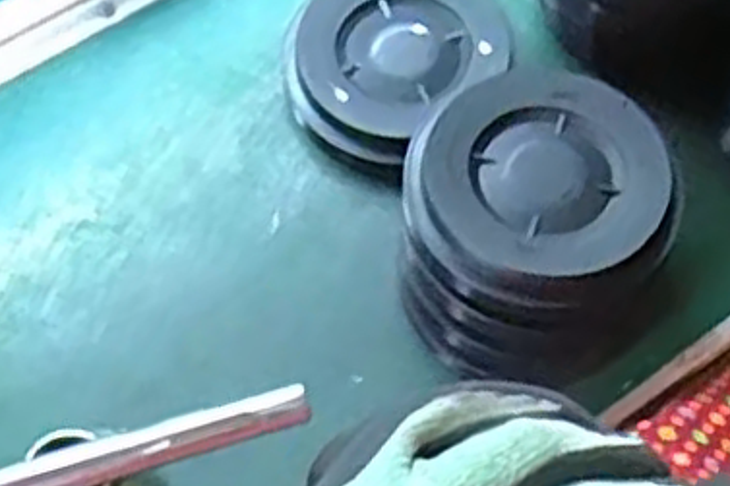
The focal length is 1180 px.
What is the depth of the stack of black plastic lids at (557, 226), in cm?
55.6
